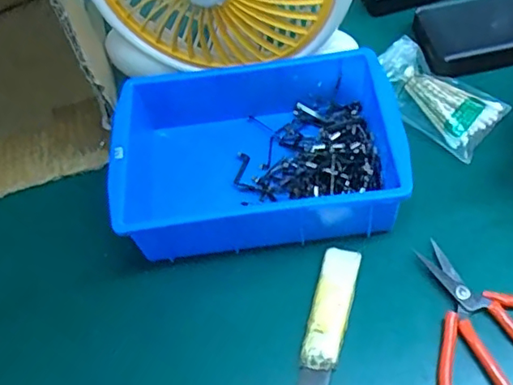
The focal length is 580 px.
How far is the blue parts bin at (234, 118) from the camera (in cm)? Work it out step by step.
Opposite edges: (107, 175), (407, 136)
Physical size ~ 22.2 cm
Apparent size = sqrt((407 - 107)**2 + (175 - 136)**2) = 303 px
Distance = focal length * physical size / apparent size = 580 * 22.2 / 303 = 42.5 cm
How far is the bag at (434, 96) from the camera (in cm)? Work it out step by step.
Opposite edges: (377, 56), (489, 133)
Physical size ~ 11.1 cm
Apparent size = sqrt((489 - 377)**2 + (133 - 56)**2) = 136 px
Distance = focal length * physical size / apparent size = 580 * 11.1 / 136 = 47.3 cm
